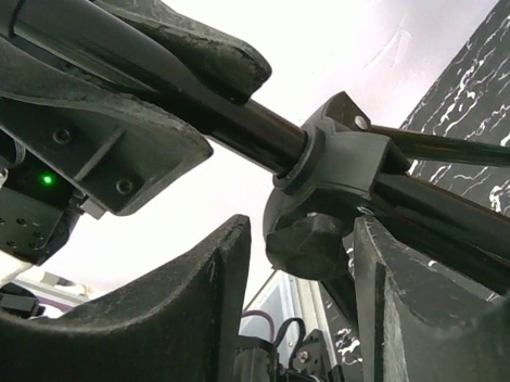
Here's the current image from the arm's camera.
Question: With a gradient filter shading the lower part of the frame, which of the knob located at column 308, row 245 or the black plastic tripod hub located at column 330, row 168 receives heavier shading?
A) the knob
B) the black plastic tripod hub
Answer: A

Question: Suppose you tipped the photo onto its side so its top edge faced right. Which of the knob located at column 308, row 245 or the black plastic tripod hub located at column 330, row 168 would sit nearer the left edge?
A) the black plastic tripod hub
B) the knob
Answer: B

